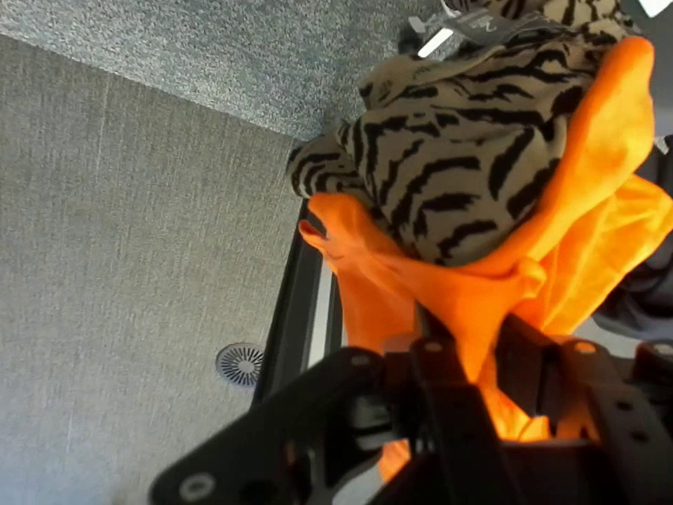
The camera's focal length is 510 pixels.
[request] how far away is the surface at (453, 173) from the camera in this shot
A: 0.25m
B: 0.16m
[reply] B
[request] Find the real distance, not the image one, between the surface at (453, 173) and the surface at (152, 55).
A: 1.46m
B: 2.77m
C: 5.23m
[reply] A
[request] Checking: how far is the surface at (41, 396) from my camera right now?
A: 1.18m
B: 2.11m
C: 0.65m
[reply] B
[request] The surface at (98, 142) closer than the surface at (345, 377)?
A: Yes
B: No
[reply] B
